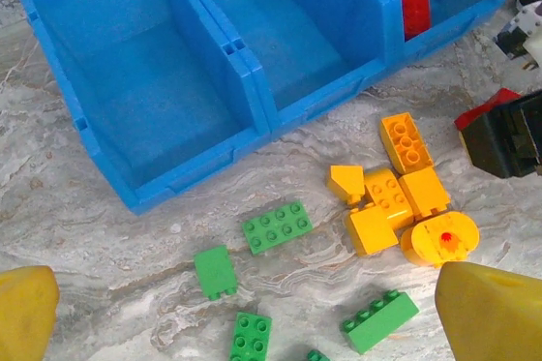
Horizontally in the photo, is the path from the blue tray @ x=216, y=35 to the dark green plastic lego brick @ x=373, y=323 to the right or to the left?
A) right
B) left
A
The blue tray @ x=216, y=35 remains still. In the picture, must the dark green plastic lego brick @ x=373, y=323 travel down or up to get to it?
A) up
B) down
A
